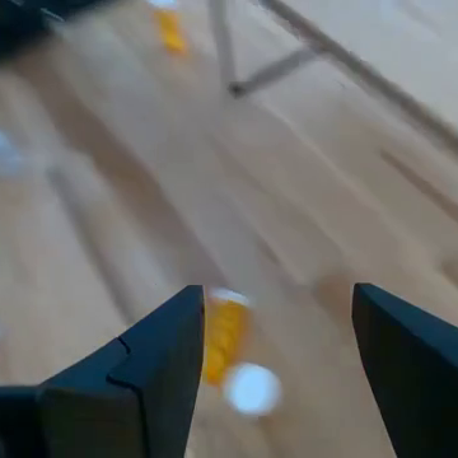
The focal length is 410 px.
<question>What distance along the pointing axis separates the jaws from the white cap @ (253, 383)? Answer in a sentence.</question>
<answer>Depth-wise, along the approach, the white cap @ (253, 383) lies in front of the fingers by 9.4 centimetres.</answer>
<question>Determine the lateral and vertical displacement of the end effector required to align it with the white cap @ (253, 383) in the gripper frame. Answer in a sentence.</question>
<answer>To center the white cap @ (253, 383) on the tool axis, the gripper moves 0.7 centimetres left and 10.9 centimetres down.</answer>
